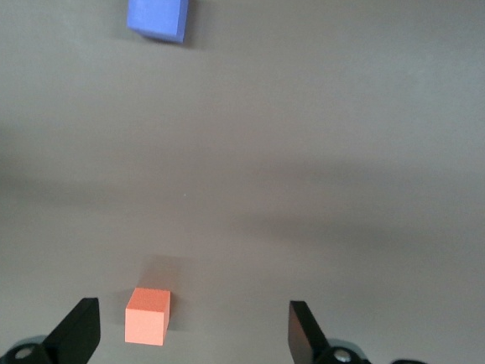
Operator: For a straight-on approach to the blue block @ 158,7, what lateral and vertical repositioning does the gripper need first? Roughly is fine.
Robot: Left: 56 millimeters, then up: 242 millimeters.
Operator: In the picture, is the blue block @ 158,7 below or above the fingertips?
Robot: Above.
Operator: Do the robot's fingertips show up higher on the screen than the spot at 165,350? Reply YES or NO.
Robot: YES.
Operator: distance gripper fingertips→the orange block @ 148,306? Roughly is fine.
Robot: 379 millimeters.
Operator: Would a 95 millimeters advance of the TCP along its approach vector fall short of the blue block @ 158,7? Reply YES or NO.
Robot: YES.
